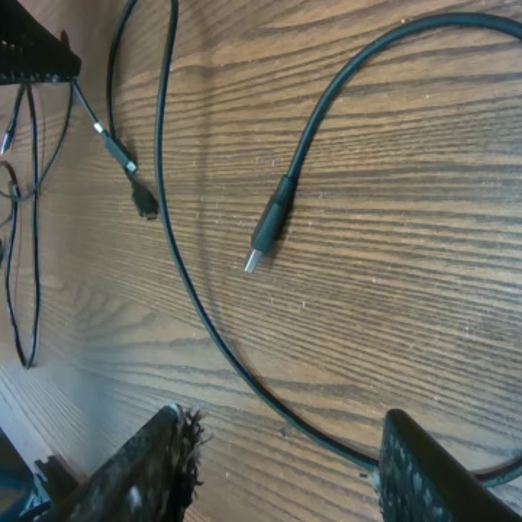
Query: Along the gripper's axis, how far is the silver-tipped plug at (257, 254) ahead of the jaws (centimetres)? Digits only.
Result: 13.4
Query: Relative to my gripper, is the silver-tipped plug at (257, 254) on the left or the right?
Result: left
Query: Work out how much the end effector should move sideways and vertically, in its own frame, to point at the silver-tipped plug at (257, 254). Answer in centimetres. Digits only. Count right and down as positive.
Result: -1.8, 2.1
